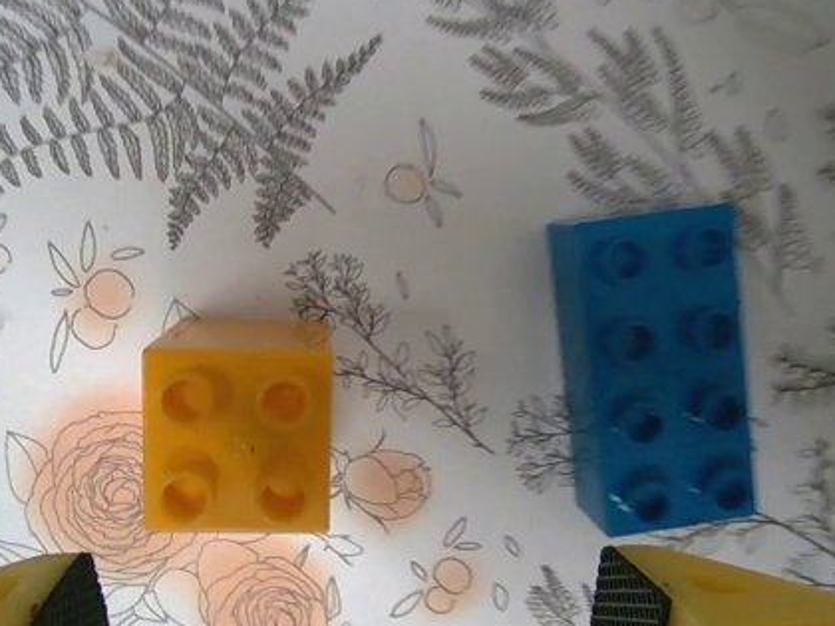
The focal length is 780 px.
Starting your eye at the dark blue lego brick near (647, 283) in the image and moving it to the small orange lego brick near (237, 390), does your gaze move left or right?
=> left
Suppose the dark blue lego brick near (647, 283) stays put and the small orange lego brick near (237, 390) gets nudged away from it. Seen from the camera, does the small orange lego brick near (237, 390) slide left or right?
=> left
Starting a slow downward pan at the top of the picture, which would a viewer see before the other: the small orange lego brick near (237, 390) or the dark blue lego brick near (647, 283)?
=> the dark blue lego brick
